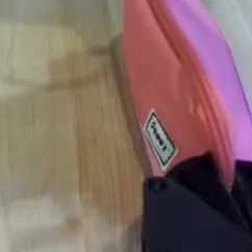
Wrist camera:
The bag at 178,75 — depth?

20.7 cm

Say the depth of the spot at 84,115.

30.0 cm

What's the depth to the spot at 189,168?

16.8 cm

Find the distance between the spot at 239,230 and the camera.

13.1 cm

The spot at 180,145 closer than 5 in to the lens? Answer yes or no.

no

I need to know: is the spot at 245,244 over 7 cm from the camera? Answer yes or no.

yes

